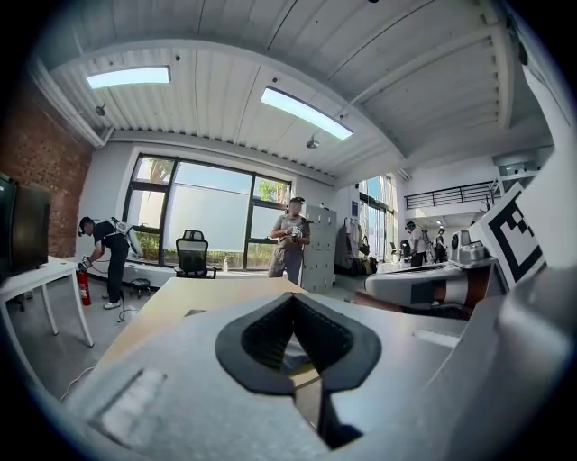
how far behind point x=321, y=331, depth-wise, is point x=192, y=219, in m?
Answer: 2.20 metres.
how far away is point x=361, y=312 from the camera in this shot
Report lengths in m.
Answer: The depth is 0.07 metres.
Estimate how far point x=341, y=217 lies from point x=361, y=312 in the physical scene. Report lengths in m.
Answer: Around 3.78 metres.
please estimate depth for point x=324, y=112
Report lengths in m.
Answer: I'd estimate 1.19 metres.
Judging by depth only, is point x=341, y=217 nearer to the viewer than point x=319, y=125? Return a boolean.
Answer: false
Point x=344, y=149 is how far from the camera, in m?
Answer: Roughly 2.25 metres from the viewpoint.
